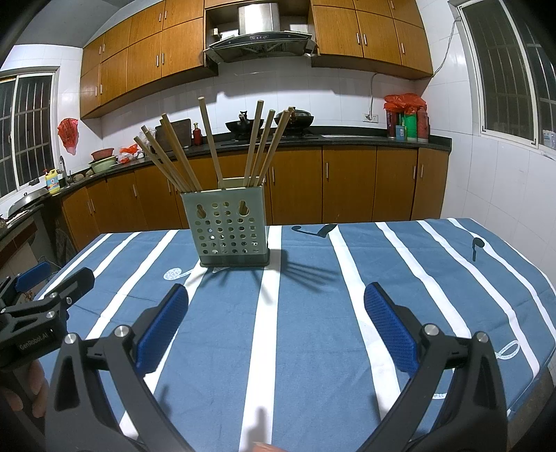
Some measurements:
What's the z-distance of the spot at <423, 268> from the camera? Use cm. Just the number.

31.6

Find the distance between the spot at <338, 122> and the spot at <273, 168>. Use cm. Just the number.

90.7

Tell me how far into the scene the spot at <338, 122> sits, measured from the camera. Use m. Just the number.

1.795

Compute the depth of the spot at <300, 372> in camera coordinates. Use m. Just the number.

0.187

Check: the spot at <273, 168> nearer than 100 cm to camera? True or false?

False

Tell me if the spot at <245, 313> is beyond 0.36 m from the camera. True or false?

False

